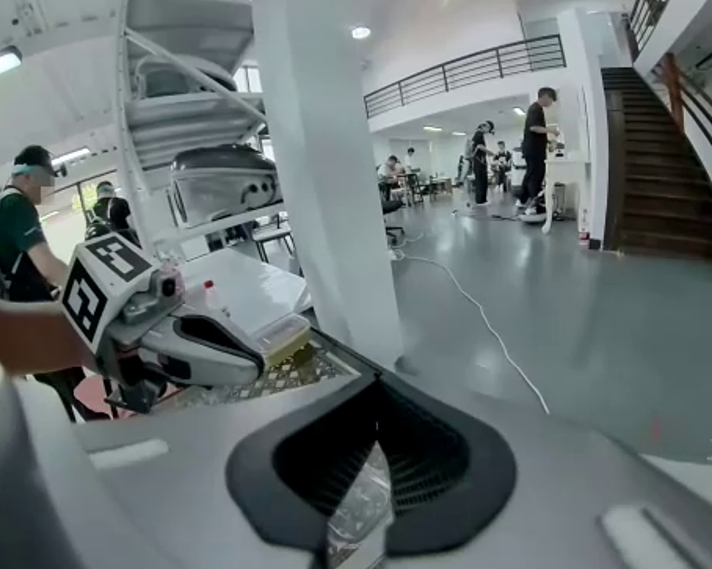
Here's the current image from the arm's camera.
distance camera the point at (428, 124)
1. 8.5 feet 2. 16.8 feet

2

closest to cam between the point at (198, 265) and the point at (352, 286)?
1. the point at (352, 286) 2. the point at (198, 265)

1

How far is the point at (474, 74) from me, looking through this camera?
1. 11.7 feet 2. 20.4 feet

1

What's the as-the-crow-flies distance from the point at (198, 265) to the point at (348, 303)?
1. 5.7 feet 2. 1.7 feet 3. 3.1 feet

1

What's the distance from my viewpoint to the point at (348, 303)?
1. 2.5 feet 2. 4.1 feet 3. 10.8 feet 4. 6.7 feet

1

